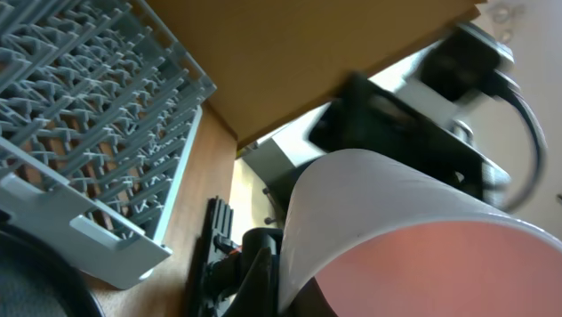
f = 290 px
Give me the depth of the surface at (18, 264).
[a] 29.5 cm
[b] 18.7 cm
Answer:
a
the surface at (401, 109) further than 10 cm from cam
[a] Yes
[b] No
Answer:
a
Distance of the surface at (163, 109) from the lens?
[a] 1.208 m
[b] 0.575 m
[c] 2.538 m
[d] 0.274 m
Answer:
b
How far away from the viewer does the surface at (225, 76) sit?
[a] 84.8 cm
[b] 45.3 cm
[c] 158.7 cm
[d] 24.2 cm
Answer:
a
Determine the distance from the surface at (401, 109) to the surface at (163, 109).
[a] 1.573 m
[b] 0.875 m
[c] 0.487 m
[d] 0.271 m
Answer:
c
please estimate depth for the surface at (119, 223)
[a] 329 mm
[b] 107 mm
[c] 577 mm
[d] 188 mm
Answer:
a
